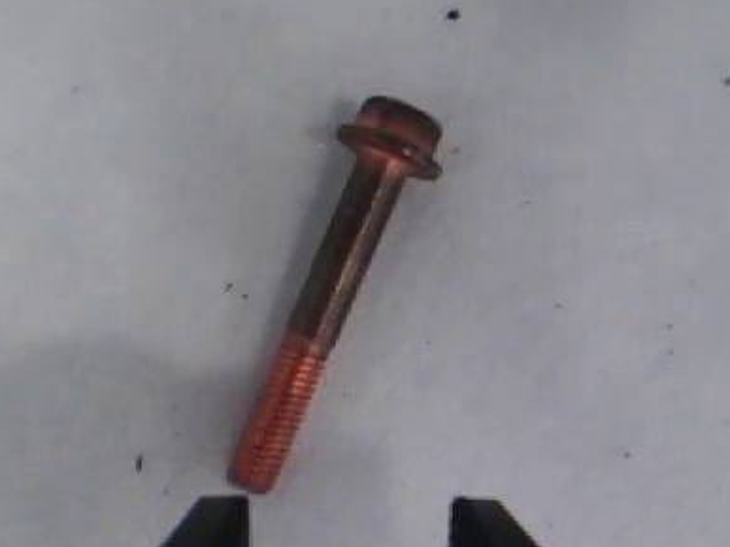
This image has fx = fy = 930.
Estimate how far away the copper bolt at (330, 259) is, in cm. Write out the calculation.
True size ≈ 6.4 cm
Endpoints: (247, 418), (412, 107)
Apparent size = sqrt((412 - 247)^2 + (418 - 107)^2) = 352 px
Distance = focal length * true size / apparent size = 930 * 6.4 / 352 = 16.9 cm
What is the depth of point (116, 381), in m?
0.17
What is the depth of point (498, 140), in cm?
17.8
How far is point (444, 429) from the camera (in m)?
0.18
